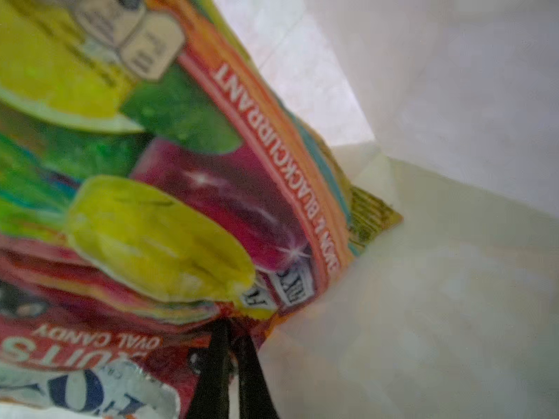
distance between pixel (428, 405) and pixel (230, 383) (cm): 8.2
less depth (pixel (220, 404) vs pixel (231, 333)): pixel (220, 404)
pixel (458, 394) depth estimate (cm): 9.6
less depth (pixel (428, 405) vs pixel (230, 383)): pixel (230, 383)
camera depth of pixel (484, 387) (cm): 9.4
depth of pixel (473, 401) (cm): 9.3
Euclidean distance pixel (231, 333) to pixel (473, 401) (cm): 8.9
